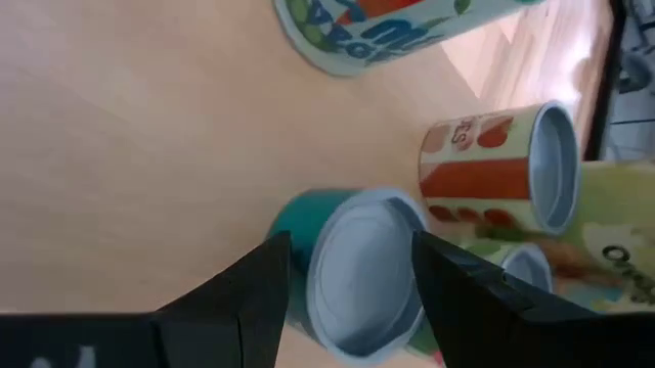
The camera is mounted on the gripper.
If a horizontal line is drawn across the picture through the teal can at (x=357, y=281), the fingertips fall above it.
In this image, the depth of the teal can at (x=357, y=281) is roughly 123 millimeters.
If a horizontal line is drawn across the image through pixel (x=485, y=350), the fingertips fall above it.
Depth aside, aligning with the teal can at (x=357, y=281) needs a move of 1 millimeter to the right and 21 millimeters down.
